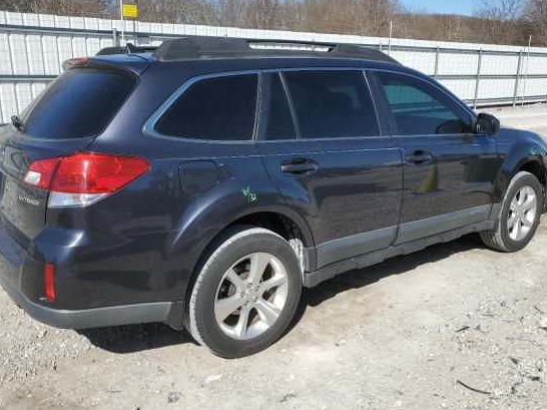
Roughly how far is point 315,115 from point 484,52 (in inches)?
686

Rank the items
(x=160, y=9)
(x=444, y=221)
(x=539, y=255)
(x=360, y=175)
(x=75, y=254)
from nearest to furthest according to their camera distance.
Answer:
(x=75, y=254) → (x=360, y=175) → (x=444, y=221) → (x=539, y=255) → (x=160, y=9)

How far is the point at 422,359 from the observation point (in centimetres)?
320

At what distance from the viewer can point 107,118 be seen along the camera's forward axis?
269 centimetres

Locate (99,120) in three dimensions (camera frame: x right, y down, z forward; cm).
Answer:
(-88, -43, 271)

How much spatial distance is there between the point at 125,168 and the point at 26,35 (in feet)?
31.9

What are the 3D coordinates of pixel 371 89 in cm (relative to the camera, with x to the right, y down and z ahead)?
(69, -81, 376)

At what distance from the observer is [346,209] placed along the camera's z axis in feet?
11.4

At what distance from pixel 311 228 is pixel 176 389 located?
1.20 metres

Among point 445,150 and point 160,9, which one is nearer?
point 445,150

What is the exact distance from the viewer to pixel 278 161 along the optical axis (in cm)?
311

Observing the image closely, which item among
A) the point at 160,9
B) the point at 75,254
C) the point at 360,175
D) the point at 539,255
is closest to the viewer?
the point at 75,254

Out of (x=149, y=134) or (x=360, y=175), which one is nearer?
(x=149, y=134)

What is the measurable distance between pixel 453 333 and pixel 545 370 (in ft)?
1.93

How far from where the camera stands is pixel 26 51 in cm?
1081

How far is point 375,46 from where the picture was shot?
15.8 meters

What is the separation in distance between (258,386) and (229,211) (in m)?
0.97

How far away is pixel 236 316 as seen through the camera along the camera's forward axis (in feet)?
10.6

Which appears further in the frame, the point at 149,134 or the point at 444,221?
the point at 444,221

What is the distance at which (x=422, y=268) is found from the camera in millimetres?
4590

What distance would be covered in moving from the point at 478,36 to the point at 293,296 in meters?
40.1

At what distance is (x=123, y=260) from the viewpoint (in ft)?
8.62

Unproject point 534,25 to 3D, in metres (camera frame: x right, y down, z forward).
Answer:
(18.10, -12.44, 36.93)
